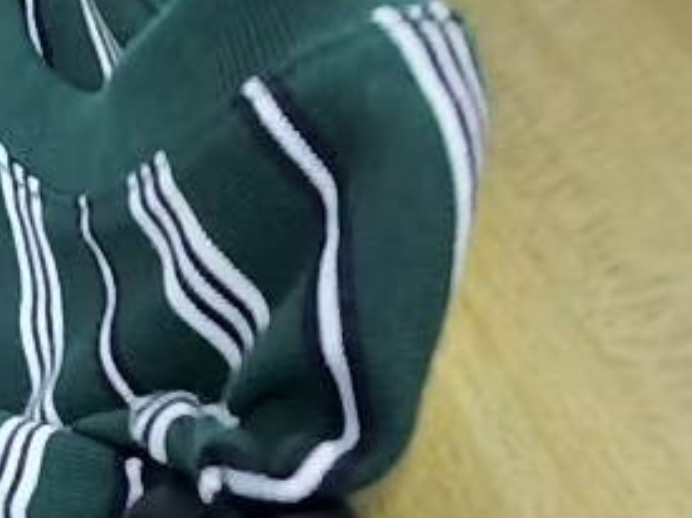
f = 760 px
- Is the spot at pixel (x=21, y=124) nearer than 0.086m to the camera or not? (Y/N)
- N
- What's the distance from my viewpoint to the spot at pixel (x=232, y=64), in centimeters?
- 10cm, roughly.
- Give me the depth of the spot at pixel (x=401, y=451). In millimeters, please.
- The spot at pixel (x=401, y=451) sits about 80mm away.
